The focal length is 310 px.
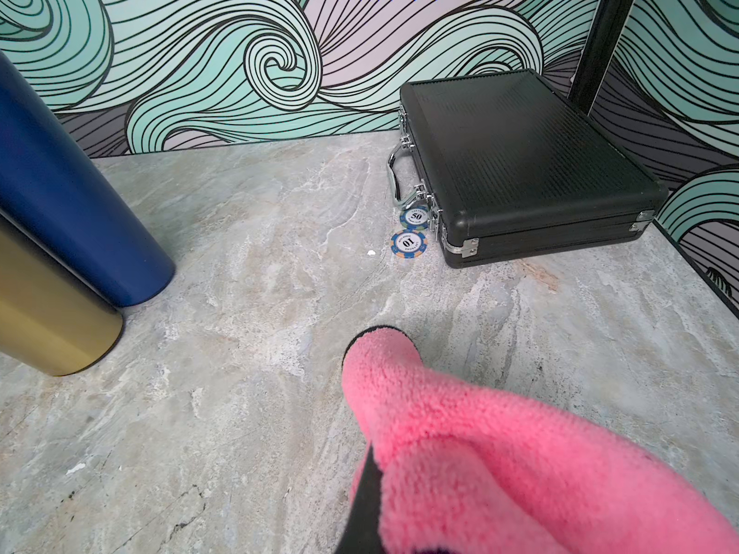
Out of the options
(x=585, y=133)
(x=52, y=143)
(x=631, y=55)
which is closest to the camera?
(x=52, y=143)

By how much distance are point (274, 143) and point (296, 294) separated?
30.1cm

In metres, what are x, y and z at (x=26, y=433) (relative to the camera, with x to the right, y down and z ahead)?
(-0.259, 0.111, 0.260)

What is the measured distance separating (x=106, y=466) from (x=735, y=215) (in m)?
0.602

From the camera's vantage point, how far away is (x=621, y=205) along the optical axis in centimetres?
26.7

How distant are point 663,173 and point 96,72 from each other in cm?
79.9

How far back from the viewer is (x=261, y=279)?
0.333 m

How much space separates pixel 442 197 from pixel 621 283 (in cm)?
19.2

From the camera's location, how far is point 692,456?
19.6cm

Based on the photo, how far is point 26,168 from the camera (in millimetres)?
230

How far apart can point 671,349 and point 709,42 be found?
32.1 cm

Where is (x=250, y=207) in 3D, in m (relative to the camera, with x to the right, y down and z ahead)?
(-0.150, -0.084, 0.412)

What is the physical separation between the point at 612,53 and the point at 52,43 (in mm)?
796

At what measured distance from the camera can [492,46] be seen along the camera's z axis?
46.3cm

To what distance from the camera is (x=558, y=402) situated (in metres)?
0.227

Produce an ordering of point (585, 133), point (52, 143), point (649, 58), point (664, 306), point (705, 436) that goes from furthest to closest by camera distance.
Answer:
point (649, 58) > point (585, 133) > point (664, 306) > point (52, 143) > point (705, 436)

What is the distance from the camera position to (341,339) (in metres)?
0.280

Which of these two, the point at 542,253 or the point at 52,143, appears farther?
the point at 542,253

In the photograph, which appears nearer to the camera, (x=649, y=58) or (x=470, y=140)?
(x=470, y=140)

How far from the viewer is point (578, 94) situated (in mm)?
485

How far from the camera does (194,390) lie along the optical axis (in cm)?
26.6

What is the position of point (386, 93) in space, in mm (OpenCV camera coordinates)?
(31, -282, 509)

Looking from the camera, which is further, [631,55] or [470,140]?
[631,55]
